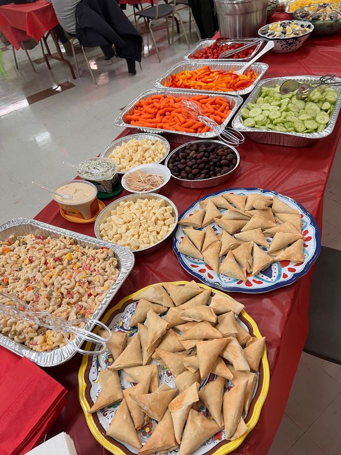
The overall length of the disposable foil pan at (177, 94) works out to 1.6 feet.
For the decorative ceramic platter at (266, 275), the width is 1.2 feet.
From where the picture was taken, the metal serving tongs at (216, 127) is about 4.9 feet away.
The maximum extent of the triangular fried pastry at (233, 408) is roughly 0.4 feet.
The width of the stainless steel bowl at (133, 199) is 0.8 feet.
